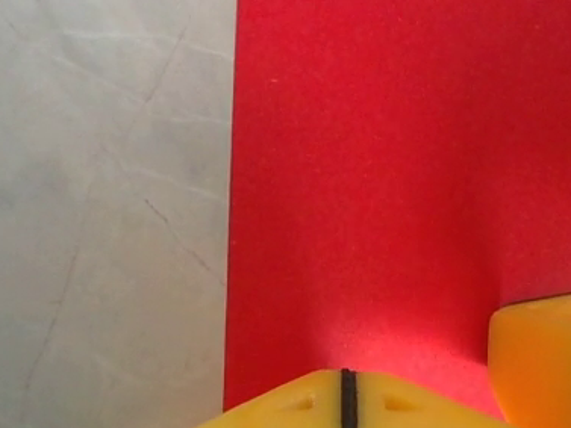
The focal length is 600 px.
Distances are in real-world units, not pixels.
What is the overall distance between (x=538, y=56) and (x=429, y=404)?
0.07m

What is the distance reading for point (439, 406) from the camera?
3.02 inches

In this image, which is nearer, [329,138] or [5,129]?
[5,129]

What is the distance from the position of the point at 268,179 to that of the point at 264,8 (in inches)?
0.96

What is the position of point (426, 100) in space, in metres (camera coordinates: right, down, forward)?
(0.024, -0.020, 0.100)

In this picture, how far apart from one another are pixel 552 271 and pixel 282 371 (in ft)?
0.21

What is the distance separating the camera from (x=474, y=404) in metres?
0.12

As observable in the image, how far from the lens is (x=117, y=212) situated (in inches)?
3.06

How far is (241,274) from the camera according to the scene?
0.09 m

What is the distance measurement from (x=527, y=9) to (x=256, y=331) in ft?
0.25

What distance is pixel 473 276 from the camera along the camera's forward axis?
113mm

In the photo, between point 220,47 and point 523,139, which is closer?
point 220,47

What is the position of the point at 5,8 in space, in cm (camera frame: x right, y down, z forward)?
(-3.0, -2.2, 6.5)

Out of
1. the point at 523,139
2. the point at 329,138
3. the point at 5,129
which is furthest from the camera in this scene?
the point at 523,139

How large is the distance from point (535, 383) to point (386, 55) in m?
0.06

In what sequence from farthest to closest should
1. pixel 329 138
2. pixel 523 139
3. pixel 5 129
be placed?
pixel 523 139, pixel 329 138, pixel 5 129

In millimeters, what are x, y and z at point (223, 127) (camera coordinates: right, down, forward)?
(-8, -12, 83)

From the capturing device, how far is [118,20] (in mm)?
72

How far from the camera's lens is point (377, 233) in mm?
101

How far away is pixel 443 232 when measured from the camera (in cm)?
10.8

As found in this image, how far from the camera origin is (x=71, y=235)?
0.07m

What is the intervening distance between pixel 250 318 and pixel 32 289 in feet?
0.10
